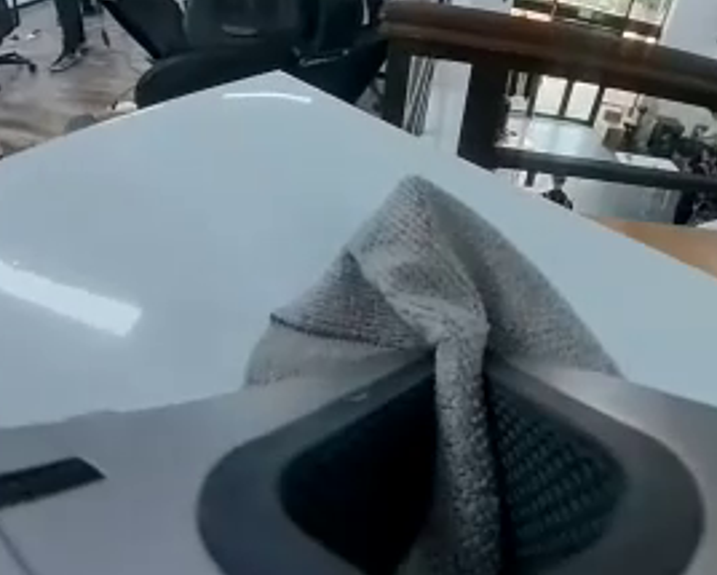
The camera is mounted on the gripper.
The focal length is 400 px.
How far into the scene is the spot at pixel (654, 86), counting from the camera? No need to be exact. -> about 48 cm
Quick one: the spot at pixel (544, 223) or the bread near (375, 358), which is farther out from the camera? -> bread not visible
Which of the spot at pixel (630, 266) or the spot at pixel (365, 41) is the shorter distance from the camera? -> the spot at pixel (630, 266)
